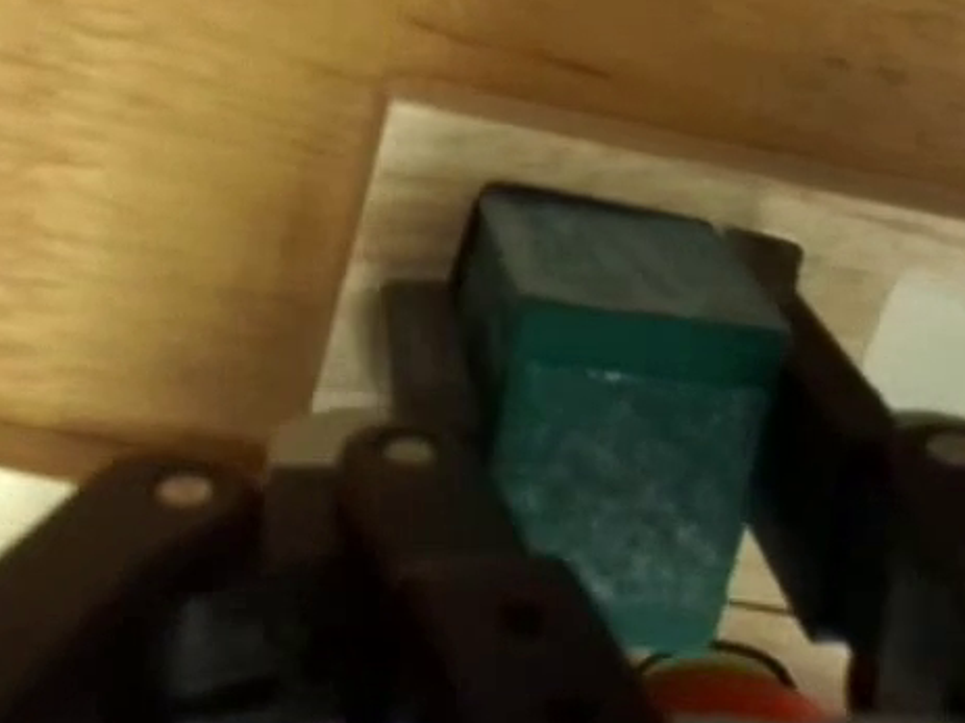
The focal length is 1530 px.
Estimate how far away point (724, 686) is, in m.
0.181
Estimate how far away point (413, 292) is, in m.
0.165
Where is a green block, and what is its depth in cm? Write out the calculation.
Pixel: (634, 446)
Edges: (478, 397), (757, 458)
Span in the image = sqrt((757 - 478)^2 + (458 - 397)^2) = 286 px
Actual span ≈ 2.8 cm
Depth = focal length * actual span / span in the image = 1530 * 2.8 / 286 = 15.0 cm
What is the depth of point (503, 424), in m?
0.148
